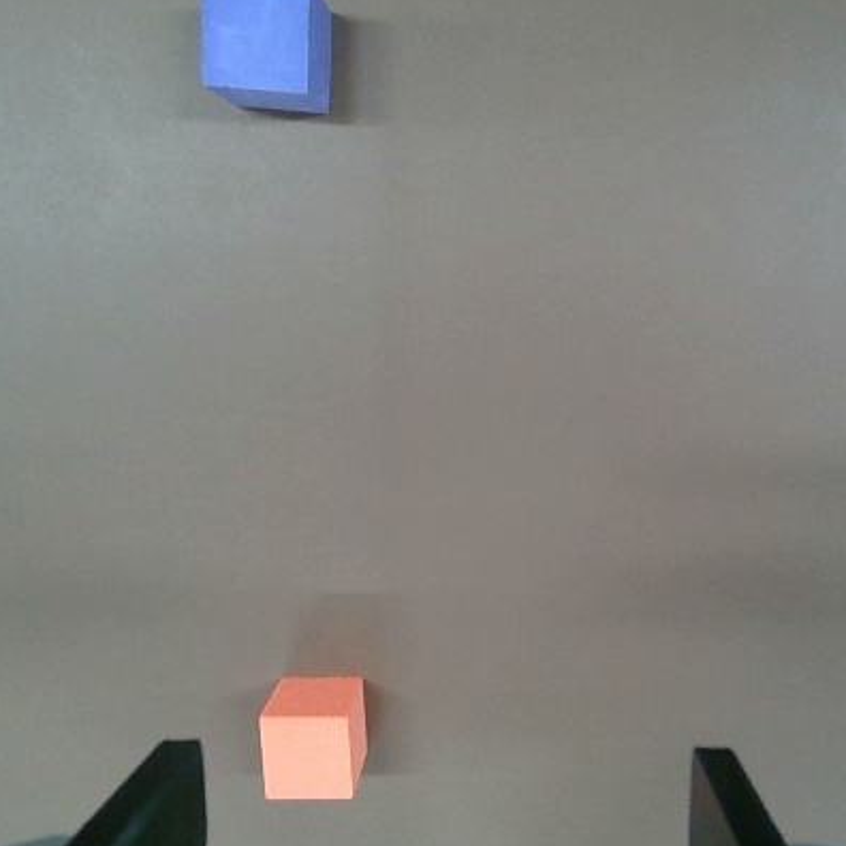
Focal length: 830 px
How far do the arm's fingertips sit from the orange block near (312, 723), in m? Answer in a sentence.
I'd put it at 0.427 m.
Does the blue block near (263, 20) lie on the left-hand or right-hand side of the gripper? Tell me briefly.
My answer: left.
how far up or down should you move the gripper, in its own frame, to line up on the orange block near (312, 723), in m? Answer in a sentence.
Move the gripper 0.162 m down.
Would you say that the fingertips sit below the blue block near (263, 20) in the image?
Yes.
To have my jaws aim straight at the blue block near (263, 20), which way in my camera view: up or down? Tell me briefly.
Needs to go up.
